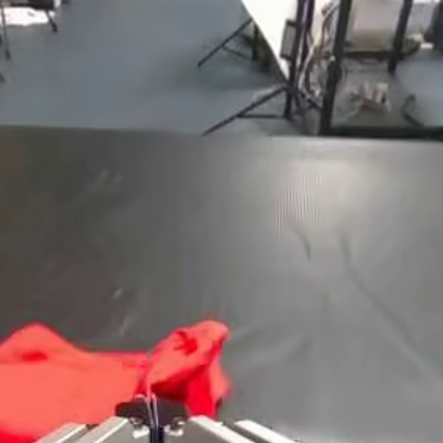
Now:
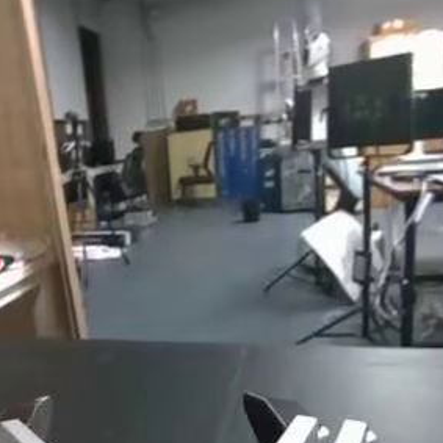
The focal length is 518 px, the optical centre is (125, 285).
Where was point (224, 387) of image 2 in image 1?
[40, 177]
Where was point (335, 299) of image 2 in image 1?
[269, 76]
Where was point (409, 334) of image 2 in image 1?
[328, 116]
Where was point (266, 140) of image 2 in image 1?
out of view
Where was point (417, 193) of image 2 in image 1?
out of view
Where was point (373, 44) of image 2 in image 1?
out of view
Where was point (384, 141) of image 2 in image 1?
out of view
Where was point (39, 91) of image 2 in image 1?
out of view
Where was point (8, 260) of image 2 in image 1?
out of view
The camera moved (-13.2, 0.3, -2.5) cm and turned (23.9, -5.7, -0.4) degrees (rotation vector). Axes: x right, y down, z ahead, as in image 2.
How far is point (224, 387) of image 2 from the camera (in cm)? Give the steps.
Match in image 1: (40, 177)
Lens distortion: small
With the camera's turn undone = (40, 177) rotated by (-23.9, 5.7, 0.4) degrees = (93, 396)
Parallax in x = 93 - 224 = -131 px
Pixels from centre = 93 - 125 = -32 px
Depth = (focal length × move right - pixels from centre × move ahead) / parallax = (518 × (-13.2) - (-32) × (-2.5)) / (-131) = (-6837.6 - 80) / (-131) = -6917.6 / (-131) = 52.8 cm
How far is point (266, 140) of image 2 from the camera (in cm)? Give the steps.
Match in image 1: out of view, so can't triangulate
Depth ≈ 681.3 cm
